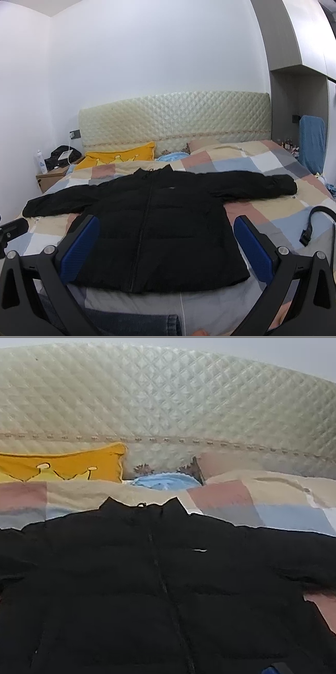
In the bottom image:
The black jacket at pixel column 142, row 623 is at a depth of 48.7 cm.
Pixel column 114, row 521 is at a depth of 77.3 cm.
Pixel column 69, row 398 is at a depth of 117.4 cm.
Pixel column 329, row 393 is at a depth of 129.2 cm.
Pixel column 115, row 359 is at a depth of 115.7 cm.
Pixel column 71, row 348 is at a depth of 111.7 cm.
